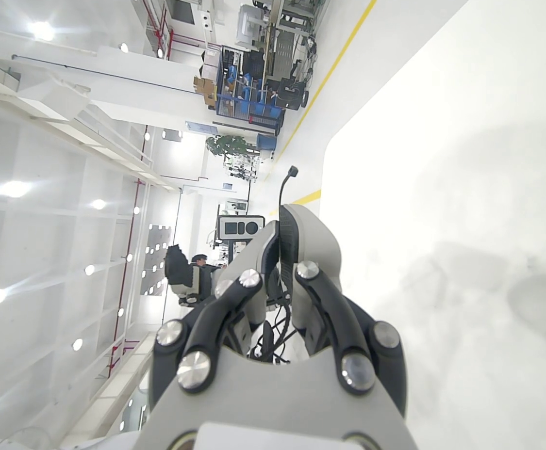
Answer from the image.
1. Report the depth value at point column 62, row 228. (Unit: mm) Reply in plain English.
The range from the camera to point column 62, row 228 is 4540 mm.
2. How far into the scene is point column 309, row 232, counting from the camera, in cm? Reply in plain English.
Along the camera's viewing axis, point column 309, row 232 is 10.2 cm out.
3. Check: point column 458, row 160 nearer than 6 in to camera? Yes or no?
No
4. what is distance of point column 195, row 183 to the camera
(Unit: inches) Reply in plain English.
The estimated depth of point column 195, row 183 from the camera is 279.8 in.
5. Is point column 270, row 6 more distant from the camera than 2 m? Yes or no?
Yes
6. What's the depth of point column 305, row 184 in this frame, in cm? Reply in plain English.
The distance from the camera to point column 305, row 184 is 290.0 cm.
